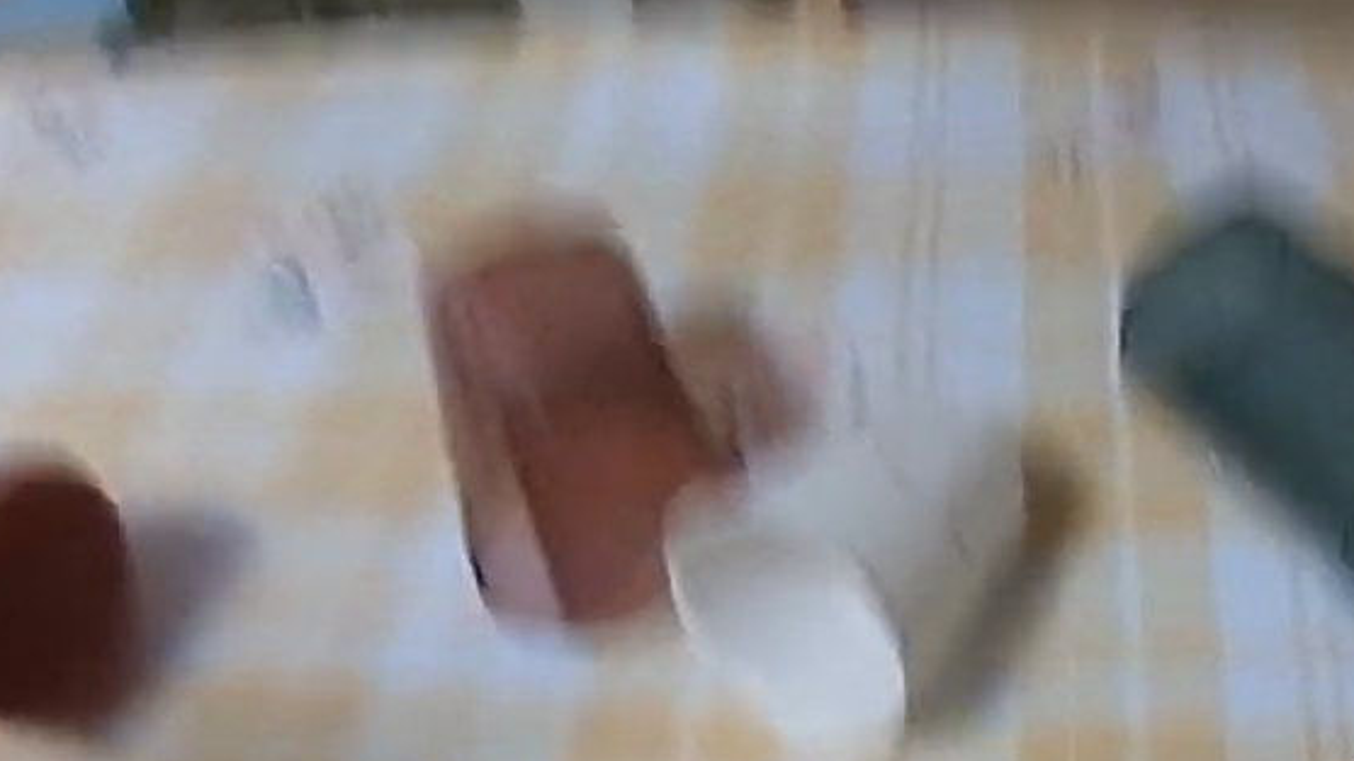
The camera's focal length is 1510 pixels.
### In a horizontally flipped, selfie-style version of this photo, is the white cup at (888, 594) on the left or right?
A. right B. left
B. left

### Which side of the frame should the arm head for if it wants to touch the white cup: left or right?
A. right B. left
A. right

